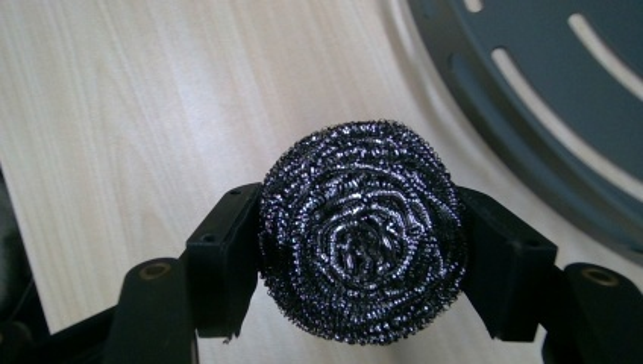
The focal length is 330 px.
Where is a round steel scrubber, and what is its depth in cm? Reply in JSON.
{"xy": [363, 237], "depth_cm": 6.5}
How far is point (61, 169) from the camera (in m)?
0.18
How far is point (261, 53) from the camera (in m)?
0.17
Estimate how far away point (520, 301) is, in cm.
6.5
